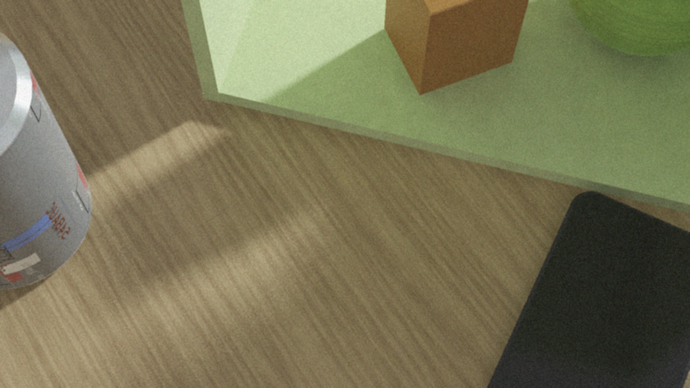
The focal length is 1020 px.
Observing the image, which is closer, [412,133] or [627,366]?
[627,366]

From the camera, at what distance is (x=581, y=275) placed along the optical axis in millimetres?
451

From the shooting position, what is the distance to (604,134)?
48.2 centimetres

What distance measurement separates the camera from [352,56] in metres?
0.50

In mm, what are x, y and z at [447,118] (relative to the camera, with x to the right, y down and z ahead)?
(49, -36, 485)

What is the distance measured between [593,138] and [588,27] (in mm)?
52

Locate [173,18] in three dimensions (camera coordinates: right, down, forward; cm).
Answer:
(-8.8, -9.0, 52.0)

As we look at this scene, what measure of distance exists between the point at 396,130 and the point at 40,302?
18.1cm

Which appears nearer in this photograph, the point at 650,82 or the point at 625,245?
the point at 625,245

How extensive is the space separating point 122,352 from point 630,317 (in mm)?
222

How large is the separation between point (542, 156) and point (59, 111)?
23.4 cm

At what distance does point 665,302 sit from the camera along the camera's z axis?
446 mm

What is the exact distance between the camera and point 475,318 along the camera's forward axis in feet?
1.48

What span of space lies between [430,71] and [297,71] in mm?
67

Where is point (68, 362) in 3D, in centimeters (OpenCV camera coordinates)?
(-12.0, 7.3, 44.2)

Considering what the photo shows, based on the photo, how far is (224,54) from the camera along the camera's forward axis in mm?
484

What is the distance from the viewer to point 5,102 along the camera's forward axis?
371mm

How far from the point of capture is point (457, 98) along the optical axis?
490 mm

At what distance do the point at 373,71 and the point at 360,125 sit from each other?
0.03 m

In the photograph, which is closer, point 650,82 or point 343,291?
point 343,291

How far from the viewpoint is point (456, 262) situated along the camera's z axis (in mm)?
463
